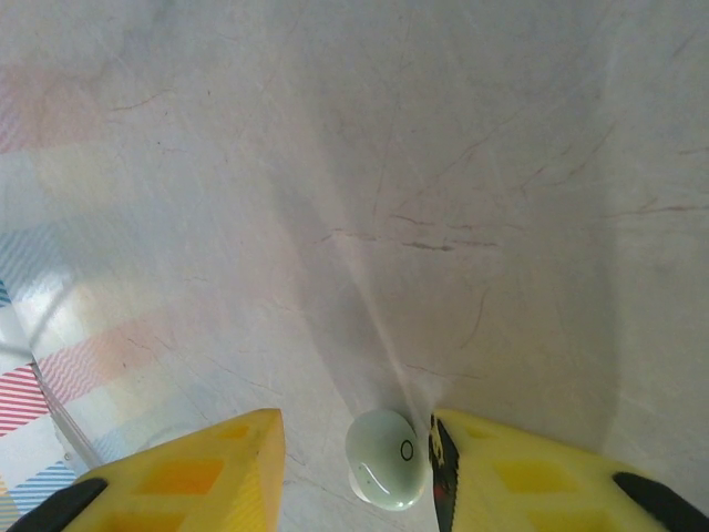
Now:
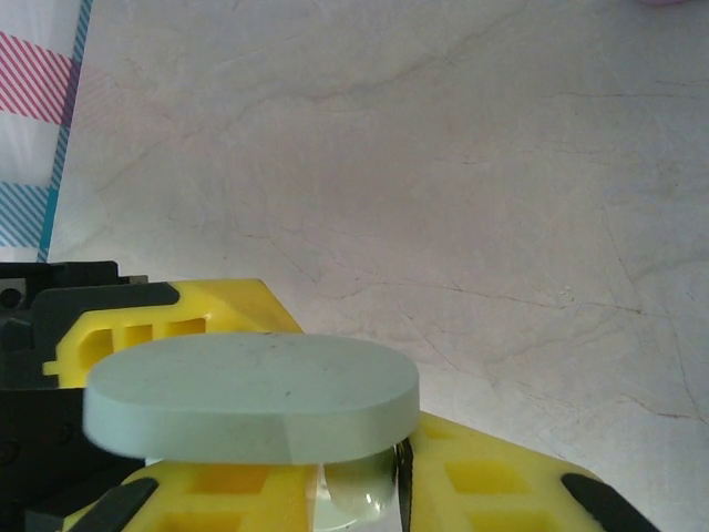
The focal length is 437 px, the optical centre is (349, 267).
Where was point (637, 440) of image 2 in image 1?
out of view
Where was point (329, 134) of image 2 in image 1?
[137, 164]
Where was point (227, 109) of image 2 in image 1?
[25, 125]
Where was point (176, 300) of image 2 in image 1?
moved
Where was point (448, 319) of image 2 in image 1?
out of view
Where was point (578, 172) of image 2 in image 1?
out of view
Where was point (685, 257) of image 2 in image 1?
out of view
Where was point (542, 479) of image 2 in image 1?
on the gripper
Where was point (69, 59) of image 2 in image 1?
out of view
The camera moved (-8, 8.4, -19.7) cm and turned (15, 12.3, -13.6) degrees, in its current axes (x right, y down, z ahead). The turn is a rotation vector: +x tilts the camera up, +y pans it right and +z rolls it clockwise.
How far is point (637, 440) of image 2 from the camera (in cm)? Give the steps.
Match in image 1: out of view, so can't triangulate
Depth by eye ≈ 22.6 cm
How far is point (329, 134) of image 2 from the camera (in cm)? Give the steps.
Match in image 1: (137, 164)
Lens distortion: small
Without the rotation = (137, 164) rotated by (-15, -12.3, 13.6) degrees = (40, 211)
Parallax in x = 40 − 329 = -289 px
Pixels from centre = 40 − 349 = -309 px
Depth = (focal length × move right − pixels from centre × move ahead) ÷ parallax = (437 × (-8) − (-309) × (-19.7)) ÷ (-289) = (-3496 − 6087.3) ÷ (-289) = -9583.3 ÷ (-289) = 33.2 cm
